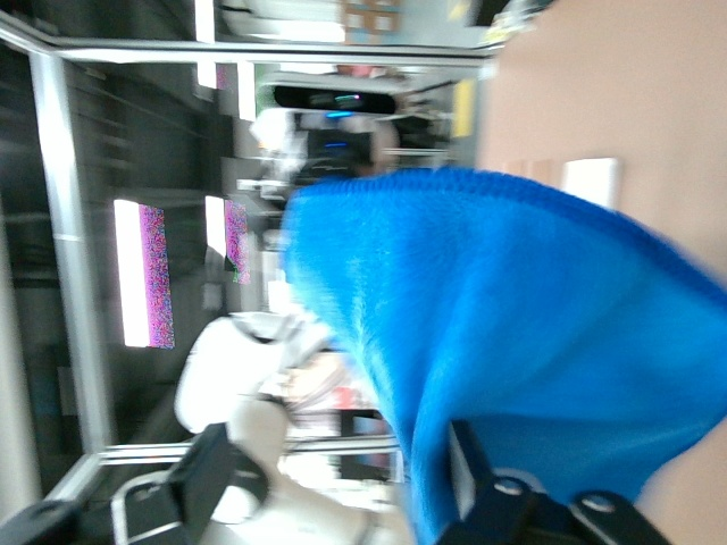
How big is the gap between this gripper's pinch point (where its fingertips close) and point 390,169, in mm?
208

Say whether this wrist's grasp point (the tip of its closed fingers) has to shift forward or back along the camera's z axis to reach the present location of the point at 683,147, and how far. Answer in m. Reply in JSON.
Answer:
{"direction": "forward", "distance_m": 0.375}

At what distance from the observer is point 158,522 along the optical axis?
0.307 ft

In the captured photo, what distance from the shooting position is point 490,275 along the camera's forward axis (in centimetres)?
14.2

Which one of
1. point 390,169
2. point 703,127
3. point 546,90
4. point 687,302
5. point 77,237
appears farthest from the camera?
point 77,237

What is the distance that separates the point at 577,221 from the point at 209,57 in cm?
117.0

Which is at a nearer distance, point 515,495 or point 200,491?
point 515,495

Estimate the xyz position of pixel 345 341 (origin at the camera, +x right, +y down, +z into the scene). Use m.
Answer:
(-0.008, 0.026, 0.169)

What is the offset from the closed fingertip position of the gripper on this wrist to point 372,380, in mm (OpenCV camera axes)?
(13, -21, -3)

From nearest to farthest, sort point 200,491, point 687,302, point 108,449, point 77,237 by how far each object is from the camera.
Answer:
point 200,491 < point 687,302 < point 77,237 < point 108,449

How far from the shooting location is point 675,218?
0.549 metres

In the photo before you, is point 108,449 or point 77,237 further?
point 108,449

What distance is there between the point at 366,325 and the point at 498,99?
1.138m

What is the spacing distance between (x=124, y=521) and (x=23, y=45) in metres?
1.333

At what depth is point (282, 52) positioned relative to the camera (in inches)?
43.27

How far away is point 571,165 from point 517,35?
0.443 meters

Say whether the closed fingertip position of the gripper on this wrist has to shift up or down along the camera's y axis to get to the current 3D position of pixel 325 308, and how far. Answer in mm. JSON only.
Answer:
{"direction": "up", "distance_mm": 47}

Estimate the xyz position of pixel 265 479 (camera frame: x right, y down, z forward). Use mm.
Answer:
(-98, 199, 424)

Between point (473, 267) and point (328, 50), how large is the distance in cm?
112.5

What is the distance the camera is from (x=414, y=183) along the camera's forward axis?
0.489 feet

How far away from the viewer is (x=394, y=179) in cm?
15.2

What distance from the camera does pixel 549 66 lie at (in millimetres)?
872

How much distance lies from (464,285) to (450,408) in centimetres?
4.1

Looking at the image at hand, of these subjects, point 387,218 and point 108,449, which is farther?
point 108,449

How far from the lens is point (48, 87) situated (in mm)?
1100

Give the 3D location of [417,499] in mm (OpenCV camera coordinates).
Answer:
(17, 74, 143)

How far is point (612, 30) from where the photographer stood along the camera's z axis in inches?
26.57
